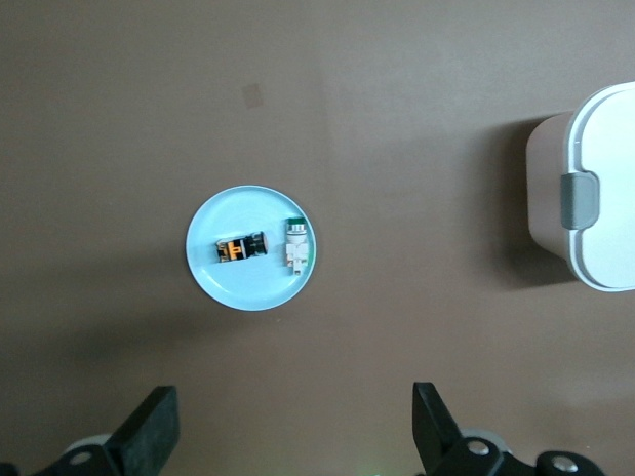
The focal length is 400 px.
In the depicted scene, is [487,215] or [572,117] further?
[487,215]

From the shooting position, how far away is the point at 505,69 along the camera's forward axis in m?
0.56

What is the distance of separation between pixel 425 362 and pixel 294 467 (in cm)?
28.4

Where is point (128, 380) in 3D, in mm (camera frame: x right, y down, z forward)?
(-297, 224, 623)

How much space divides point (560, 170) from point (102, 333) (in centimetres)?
67.0

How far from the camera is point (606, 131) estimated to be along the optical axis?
1.396 ft

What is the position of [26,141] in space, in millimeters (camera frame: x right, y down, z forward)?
(-401, -133, 550)

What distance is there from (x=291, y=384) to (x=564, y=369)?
455 mm

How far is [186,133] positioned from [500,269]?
51.0 cm

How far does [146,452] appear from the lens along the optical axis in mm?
122

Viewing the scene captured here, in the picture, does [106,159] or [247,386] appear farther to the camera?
[247,386]

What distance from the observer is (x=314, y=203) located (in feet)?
1.91

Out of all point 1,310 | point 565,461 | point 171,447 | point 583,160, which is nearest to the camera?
point 565,461

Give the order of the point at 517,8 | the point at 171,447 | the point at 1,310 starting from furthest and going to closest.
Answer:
the point at 1,310
the point at 517,8
the point at 171,447

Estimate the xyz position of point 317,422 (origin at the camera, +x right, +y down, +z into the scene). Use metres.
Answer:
(0.000, 0.304, 0.651)

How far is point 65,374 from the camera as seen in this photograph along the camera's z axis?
2.024ft

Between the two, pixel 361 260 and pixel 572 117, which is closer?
pixel 572 117

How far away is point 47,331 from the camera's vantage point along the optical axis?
60.2 centimetres

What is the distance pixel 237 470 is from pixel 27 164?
57.2 cm

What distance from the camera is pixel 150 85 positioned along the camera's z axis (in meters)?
0.54

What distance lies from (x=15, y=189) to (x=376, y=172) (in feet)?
1.68

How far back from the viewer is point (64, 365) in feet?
2.01

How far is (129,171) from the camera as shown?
1.849 feet
